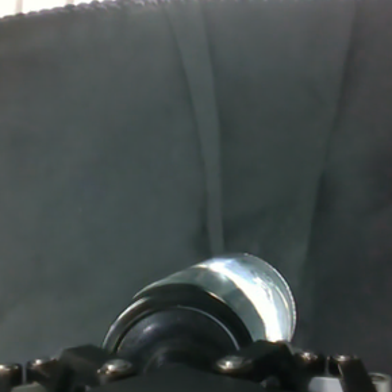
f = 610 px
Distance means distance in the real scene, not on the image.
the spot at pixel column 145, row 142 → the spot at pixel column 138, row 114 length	0.02m
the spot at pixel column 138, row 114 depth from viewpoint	0.37m
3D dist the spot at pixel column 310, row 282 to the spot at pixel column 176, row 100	0.13m
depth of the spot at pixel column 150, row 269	0.37m
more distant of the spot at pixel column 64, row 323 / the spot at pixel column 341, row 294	The spot at pixel column 64, row 323
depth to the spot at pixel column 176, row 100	0.35m
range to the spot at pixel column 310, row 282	0.33m
